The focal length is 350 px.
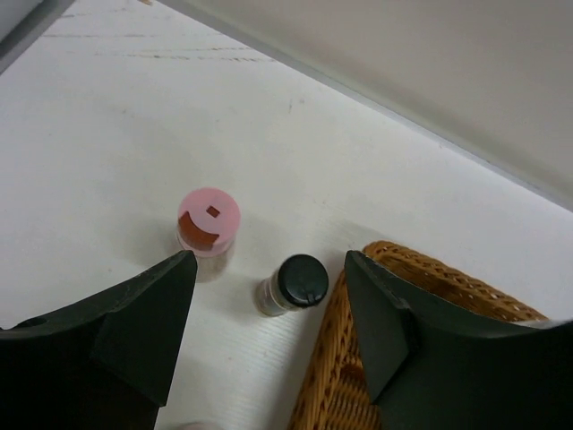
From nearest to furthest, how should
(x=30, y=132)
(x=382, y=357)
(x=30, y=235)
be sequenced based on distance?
(x=382, y=357), (x=30, y=235), (x=30, y=132)

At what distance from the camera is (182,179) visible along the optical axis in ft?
1.244

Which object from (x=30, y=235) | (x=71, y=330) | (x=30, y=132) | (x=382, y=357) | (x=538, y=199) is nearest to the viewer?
(x=71, y=330)

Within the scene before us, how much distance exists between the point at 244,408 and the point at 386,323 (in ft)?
0.914

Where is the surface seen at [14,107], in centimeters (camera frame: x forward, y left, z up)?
(35.6, 27.4, 11.6)

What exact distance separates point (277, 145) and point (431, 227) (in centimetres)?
22.4

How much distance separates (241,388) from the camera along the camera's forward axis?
0.324 meters

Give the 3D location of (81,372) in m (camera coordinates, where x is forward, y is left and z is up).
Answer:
(0.066, 0.038, -0.029)

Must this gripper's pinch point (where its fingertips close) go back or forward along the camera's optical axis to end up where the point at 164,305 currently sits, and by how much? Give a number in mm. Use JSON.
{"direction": "back", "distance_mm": 39}

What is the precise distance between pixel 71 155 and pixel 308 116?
28.0cm

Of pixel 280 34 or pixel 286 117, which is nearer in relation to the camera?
pixel 286 117

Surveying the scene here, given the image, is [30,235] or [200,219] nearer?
[200,219]

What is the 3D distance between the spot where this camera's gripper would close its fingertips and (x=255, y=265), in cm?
22.2

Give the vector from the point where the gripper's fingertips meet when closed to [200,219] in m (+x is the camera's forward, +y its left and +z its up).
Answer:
(0.108, 0.054, 0.017)

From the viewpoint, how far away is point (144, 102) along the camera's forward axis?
39.9cm

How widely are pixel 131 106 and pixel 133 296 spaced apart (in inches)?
14.13

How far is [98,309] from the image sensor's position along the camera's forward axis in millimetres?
84

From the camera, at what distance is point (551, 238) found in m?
0.503

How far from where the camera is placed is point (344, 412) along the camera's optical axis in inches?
13.11

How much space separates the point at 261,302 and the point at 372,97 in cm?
35.4

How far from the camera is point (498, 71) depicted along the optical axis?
0.429 m

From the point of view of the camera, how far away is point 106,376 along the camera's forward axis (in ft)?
0.247

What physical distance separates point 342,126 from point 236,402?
1.150 feet

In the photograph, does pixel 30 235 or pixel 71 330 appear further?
pixel 30 235

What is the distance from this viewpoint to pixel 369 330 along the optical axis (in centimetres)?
10.7

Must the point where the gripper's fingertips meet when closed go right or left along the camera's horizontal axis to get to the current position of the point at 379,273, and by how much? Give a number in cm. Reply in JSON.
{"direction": "right", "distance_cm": 3.7}

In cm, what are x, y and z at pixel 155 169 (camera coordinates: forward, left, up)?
(37.4, 13.4, 5.4)
